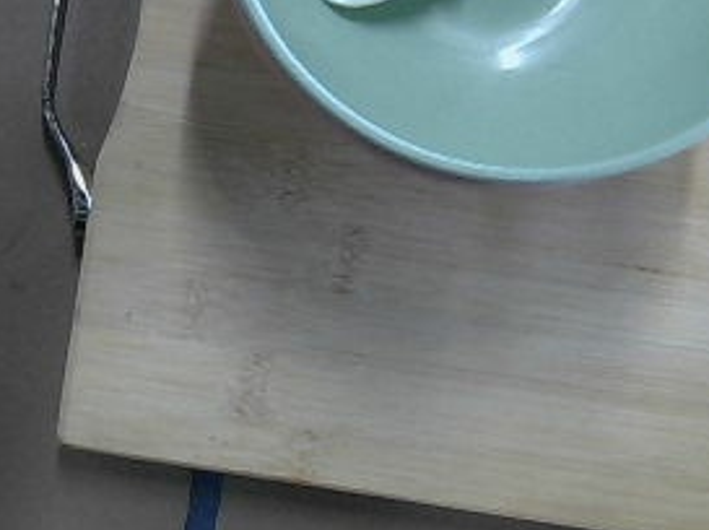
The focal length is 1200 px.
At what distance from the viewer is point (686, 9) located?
0.977ft

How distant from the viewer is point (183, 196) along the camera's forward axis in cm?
32.3

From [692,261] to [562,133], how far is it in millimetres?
79

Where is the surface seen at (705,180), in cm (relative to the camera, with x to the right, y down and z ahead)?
(9.5, -2.3, 34.3)

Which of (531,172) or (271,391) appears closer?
(531,172)

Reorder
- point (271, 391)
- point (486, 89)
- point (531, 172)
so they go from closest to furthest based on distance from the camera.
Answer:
point (531, 172), point (486, 89), point (271, 391)

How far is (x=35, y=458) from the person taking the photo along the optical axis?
32.6 centimetres

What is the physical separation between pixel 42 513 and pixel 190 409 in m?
0.052

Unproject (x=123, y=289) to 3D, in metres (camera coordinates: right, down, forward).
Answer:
(-0.062, 0.007, 0.320)

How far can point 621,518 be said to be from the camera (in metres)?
0.339

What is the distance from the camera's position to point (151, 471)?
33.0 centimetres

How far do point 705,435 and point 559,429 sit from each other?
4.0 cm

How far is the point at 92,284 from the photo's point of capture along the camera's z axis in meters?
0.319

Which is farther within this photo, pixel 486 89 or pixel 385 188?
pixel 385 188

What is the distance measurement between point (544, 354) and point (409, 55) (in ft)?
0.298

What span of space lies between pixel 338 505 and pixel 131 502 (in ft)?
0.192

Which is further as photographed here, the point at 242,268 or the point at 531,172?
the point at 242,268

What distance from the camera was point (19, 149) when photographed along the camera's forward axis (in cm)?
32.6

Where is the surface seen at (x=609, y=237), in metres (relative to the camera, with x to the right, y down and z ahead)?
(0.069, -0.007, 0.339)

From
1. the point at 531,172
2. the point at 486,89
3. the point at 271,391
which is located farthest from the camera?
the point at 271,391

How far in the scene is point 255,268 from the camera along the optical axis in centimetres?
32.5

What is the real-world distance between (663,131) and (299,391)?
0.117 meters

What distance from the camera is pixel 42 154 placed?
0.327 m
